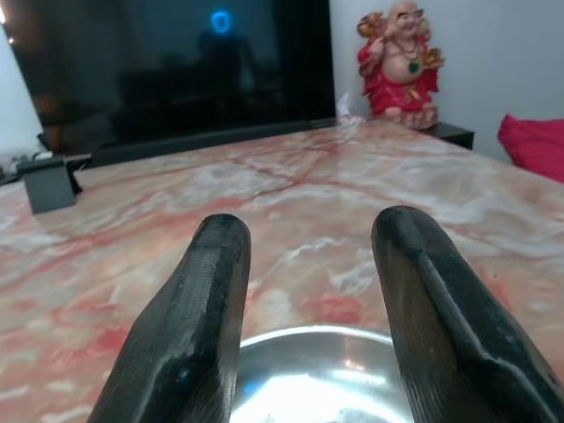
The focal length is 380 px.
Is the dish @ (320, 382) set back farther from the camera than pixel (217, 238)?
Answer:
Yes.
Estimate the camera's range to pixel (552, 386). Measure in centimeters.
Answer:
Looks like 5.3 cm.
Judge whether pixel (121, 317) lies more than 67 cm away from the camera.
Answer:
No.
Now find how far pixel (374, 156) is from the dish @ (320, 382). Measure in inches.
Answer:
About 19.6 in, straight-line.
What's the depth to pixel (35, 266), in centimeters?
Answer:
About 44.0 cm.
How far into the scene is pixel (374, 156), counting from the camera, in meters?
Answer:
Estimated at 0.660 m.
